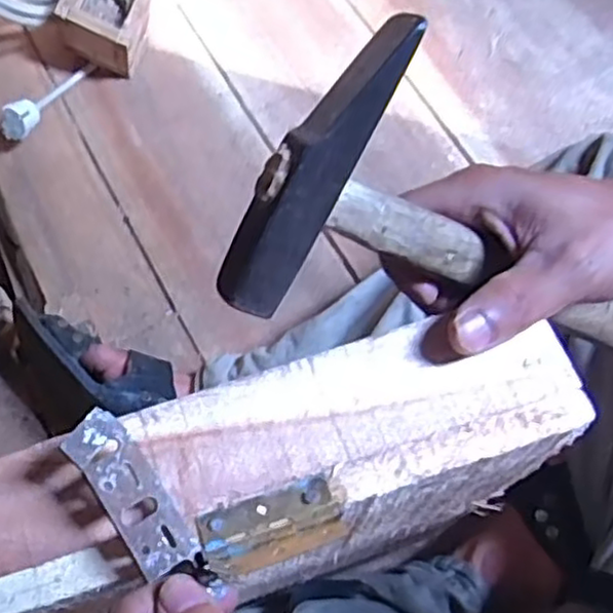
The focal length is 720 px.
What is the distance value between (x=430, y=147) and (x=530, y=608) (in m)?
0.472

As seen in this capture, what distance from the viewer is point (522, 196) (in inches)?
12.08

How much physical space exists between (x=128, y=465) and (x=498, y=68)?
0.709m

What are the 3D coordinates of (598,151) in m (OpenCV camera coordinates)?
(0.223, -0.118, 0.594)

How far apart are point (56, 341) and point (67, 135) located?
0.306 metres

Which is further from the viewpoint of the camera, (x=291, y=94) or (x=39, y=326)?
(x=291, y=94)

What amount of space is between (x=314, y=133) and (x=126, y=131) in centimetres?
60.8

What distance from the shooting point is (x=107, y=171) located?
79.7 cm

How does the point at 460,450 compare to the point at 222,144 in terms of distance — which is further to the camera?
the point at 222,144

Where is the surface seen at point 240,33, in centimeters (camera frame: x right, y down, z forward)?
(-8.0, -31.8, 86.6)

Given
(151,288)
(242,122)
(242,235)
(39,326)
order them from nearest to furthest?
(242,235) → (39,326) → (151,288) → (242,122)

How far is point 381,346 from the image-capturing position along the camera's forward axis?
293 mm

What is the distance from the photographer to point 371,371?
0.288 m

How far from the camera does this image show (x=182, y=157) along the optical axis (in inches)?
31.55

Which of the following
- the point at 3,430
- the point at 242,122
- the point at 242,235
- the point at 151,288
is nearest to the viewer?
the point at 242,235

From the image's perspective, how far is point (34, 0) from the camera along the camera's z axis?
0.826 meters

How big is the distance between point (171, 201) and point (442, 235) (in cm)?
52.3

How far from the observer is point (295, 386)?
11.21 inches

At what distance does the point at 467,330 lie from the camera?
28.2 cm

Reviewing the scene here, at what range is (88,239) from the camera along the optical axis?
0.769 meters

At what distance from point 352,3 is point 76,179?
383 mm

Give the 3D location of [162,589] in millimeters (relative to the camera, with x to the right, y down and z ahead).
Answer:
(-49, 97, 238)

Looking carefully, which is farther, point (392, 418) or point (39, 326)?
point (39, 326)
